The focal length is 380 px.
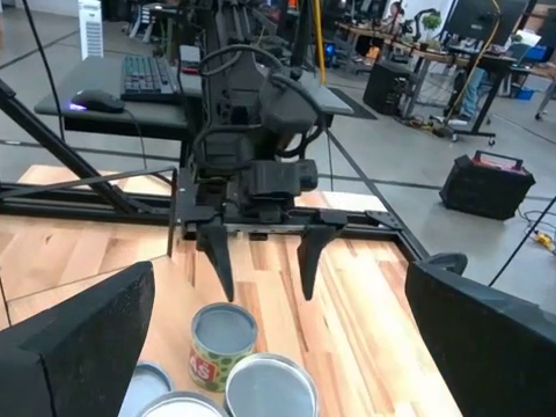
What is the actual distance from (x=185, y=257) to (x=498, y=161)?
113.99 inches

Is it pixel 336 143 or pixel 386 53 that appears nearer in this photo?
pixel 336 143

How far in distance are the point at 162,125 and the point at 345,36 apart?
5.354 meters

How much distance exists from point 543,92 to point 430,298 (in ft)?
24.858

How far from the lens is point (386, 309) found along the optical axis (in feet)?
1.926

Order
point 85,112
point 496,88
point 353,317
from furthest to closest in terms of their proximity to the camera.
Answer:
point 496,88
point 85,112
point 353,317

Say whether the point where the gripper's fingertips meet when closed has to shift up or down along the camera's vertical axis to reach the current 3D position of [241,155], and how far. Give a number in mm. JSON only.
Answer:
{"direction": "up", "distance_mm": 78}

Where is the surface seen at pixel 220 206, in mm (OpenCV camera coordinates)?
(-65, -2, 416)

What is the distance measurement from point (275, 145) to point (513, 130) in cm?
588.7

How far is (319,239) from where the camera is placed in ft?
1.362

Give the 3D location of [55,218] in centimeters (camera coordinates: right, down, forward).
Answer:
(-37.5, 1.7, 59.8)

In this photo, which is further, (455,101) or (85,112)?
(455,101)

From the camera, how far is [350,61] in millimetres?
5608

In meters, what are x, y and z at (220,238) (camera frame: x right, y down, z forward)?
(-0.060, 0.031, 0.383)

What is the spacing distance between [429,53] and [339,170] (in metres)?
2.289

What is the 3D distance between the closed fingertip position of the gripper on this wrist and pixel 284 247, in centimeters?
56.2

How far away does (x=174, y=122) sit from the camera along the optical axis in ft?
2.972

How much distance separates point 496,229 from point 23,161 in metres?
3.220

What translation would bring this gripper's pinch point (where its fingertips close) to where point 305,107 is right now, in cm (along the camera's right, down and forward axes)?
(2.5, -12.5, 28.5)

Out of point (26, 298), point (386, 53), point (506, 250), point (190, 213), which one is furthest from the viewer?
point (386, 53)

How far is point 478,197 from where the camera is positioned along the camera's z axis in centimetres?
282.9

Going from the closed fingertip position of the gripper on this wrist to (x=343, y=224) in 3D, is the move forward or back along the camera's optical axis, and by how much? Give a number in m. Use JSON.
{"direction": "forward", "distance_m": 0.310}

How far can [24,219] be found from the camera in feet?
1.903

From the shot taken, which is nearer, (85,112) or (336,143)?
(85,112)

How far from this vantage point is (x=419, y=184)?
3201mm

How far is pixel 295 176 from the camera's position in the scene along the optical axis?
378 mm

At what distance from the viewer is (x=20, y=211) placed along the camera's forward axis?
1.914 ft
